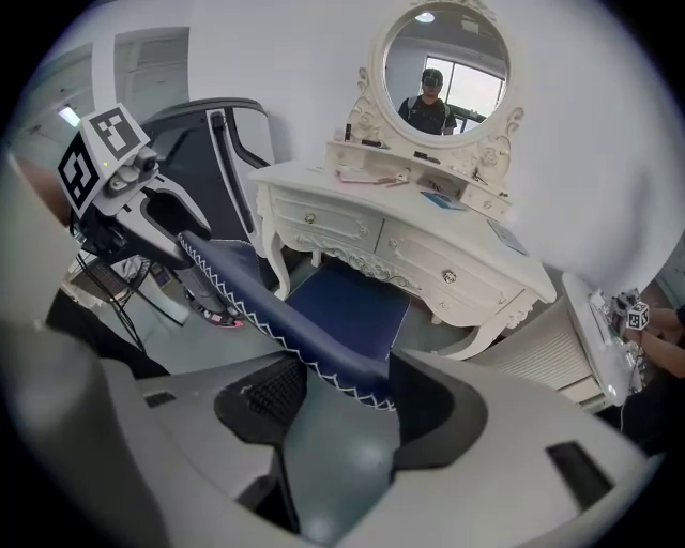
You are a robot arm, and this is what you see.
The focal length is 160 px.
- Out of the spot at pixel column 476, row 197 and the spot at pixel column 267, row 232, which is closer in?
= spot at pixel column 476, row 197
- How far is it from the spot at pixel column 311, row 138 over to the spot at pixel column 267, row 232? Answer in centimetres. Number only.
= 52.7
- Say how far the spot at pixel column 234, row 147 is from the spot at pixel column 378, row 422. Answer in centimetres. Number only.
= 137.7
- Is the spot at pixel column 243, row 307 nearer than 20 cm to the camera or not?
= Yes
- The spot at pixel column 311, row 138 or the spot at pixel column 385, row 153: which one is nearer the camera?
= spot at pixel column 385, row 153
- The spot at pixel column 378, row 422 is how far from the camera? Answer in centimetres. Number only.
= 62.2
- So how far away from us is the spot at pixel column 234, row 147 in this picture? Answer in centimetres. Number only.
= 46.7
